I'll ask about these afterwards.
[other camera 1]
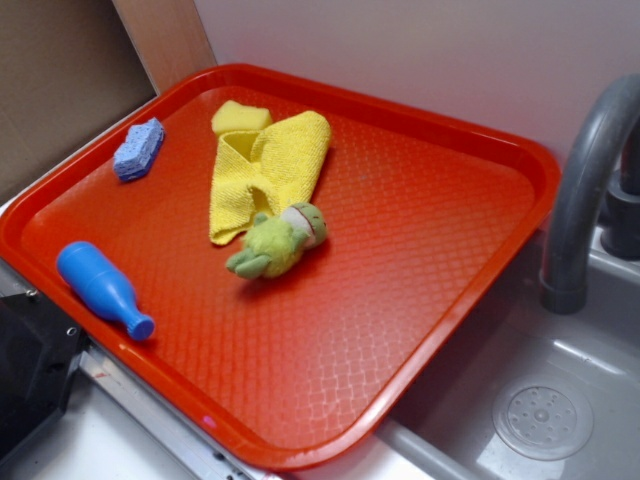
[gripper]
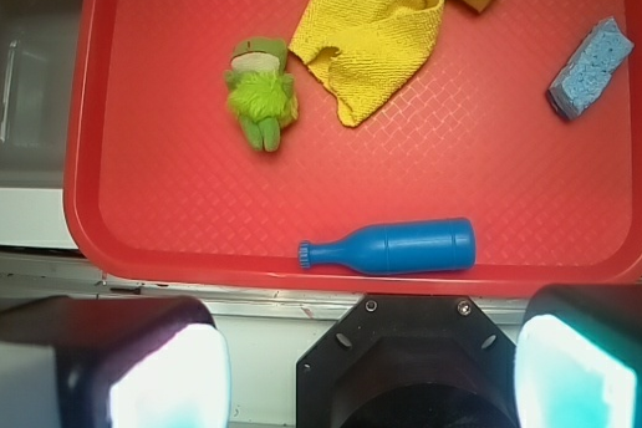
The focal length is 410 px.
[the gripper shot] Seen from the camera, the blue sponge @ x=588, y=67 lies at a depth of 26.4 centimetres.
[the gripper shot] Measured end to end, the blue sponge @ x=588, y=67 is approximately 7.0 centimetres.
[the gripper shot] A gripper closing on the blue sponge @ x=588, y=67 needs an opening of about 3.1 centimetres.
